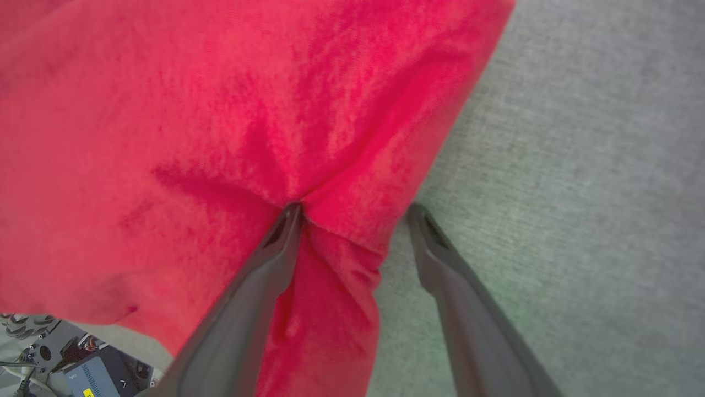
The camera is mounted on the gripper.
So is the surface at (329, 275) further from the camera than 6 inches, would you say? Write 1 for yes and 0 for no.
0

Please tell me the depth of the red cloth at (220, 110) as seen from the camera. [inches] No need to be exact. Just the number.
4

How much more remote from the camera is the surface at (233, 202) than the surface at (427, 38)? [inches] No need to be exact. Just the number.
1

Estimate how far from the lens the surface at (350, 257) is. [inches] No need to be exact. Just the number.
4

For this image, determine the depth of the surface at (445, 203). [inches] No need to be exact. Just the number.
4

